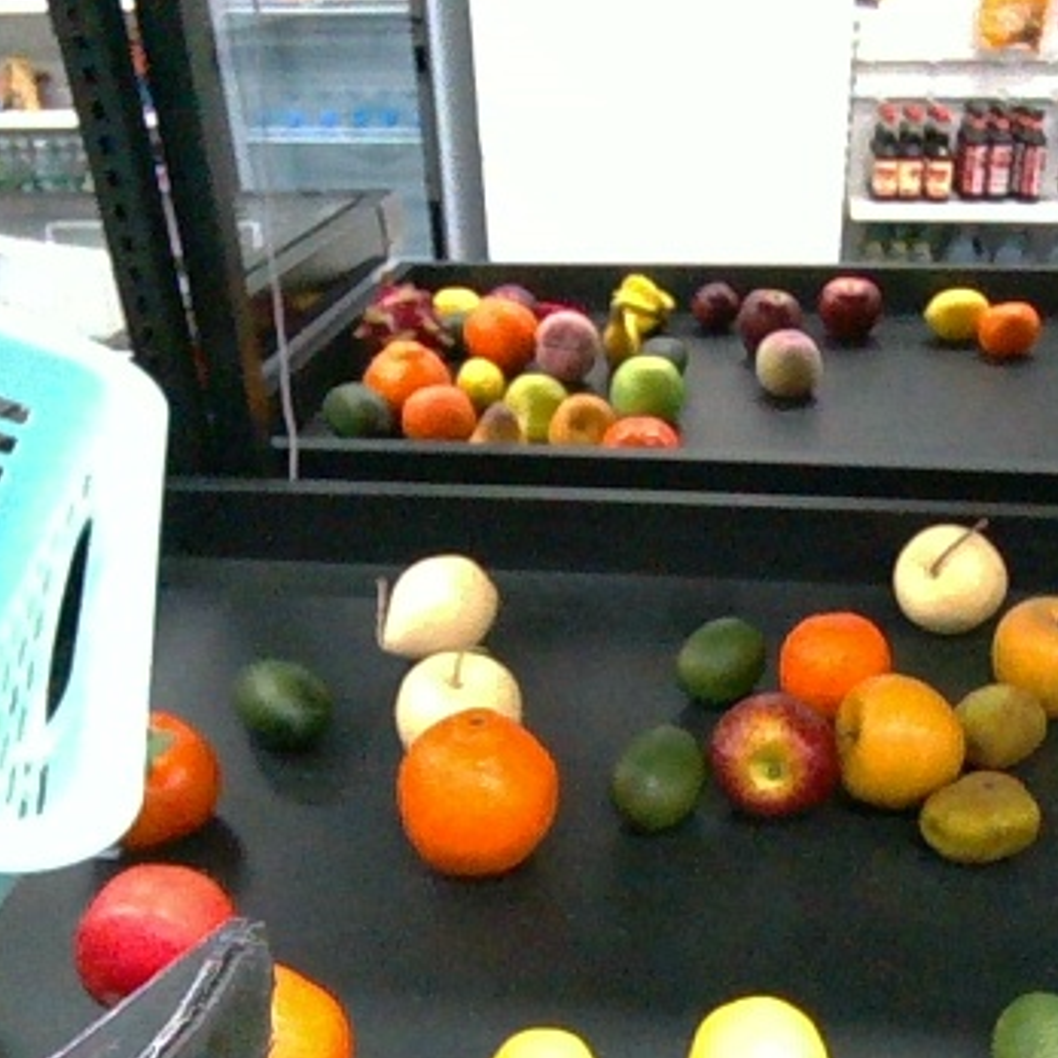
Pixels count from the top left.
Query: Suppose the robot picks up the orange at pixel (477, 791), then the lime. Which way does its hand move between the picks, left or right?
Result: right
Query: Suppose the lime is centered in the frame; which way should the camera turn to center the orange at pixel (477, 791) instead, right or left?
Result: left
